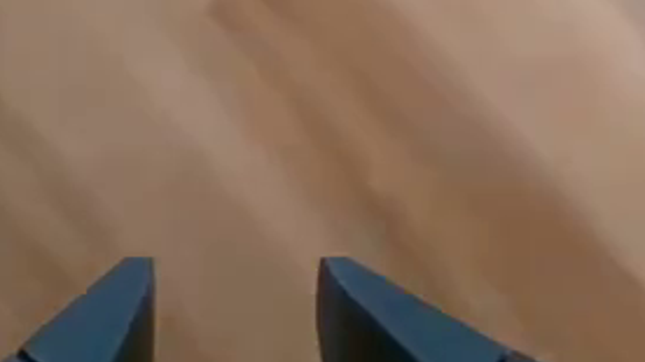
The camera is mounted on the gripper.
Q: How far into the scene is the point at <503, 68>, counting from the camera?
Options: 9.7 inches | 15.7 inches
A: 9.7 inches
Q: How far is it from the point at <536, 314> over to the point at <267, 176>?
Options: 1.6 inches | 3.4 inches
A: 3.4 inches
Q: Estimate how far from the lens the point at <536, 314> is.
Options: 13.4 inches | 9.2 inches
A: 9.2 inches
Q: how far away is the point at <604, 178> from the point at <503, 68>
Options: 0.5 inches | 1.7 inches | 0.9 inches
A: 1.7 inches
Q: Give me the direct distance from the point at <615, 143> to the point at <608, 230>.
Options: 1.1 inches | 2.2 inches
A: 1.1 inches
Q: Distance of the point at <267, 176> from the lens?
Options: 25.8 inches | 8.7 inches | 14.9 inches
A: 8.7 inches
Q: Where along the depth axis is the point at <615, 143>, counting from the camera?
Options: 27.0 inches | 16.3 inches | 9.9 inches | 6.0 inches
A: 9.9 inches
